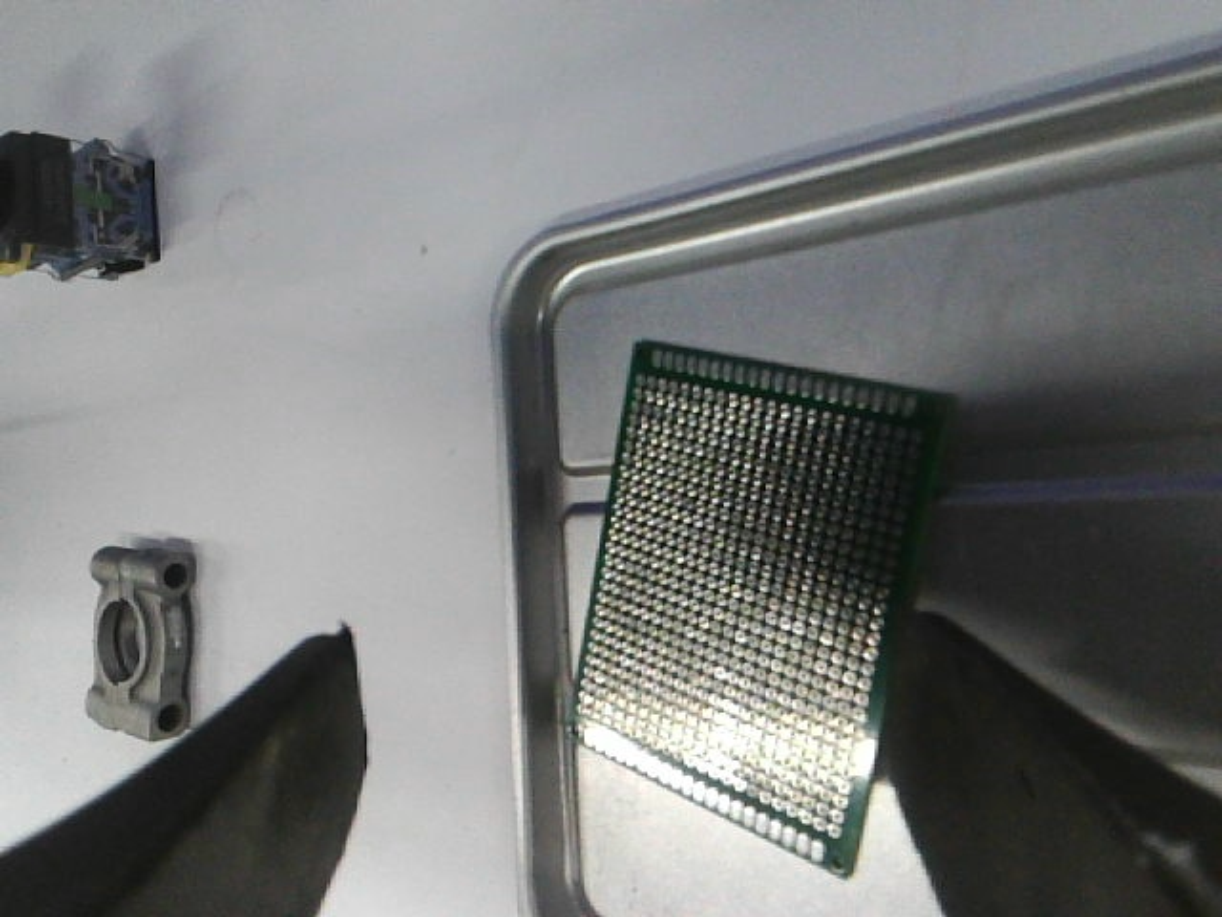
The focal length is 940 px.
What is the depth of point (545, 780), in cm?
18.9
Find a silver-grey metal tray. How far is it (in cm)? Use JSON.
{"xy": [1016, 258], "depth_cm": 14.2}
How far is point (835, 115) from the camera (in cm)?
16.1
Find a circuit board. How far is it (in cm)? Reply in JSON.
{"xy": [774, 486], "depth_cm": 16.1}
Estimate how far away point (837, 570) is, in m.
0.15
